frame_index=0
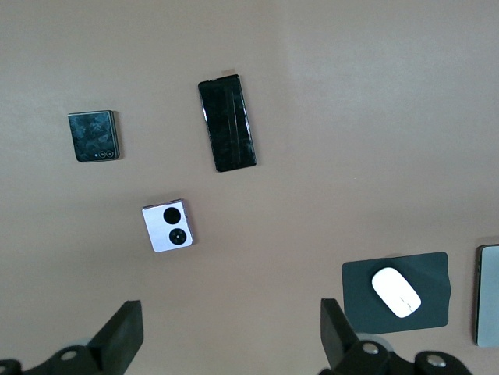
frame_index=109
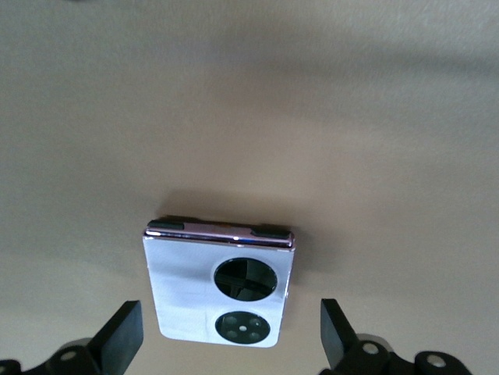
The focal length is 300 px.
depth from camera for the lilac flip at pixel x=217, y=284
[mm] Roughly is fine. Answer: 158
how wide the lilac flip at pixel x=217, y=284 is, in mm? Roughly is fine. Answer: 72
